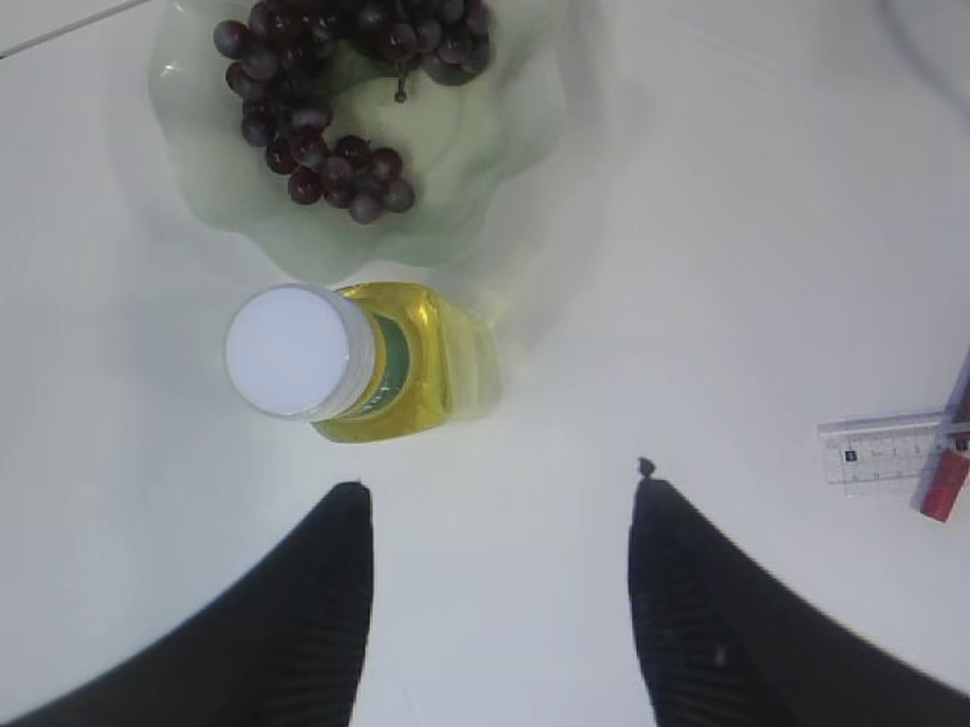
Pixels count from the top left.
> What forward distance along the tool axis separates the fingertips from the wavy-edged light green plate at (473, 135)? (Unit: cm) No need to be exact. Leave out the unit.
33
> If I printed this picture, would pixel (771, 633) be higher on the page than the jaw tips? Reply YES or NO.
NO
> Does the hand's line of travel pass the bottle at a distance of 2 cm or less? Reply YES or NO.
NO
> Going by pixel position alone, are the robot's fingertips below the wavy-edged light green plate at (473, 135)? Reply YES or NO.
YES
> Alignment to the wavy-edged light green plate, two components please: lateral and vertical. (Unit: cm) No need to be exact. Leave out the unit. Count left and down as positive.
(1, -3)
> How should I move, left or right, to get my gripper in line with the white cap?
left
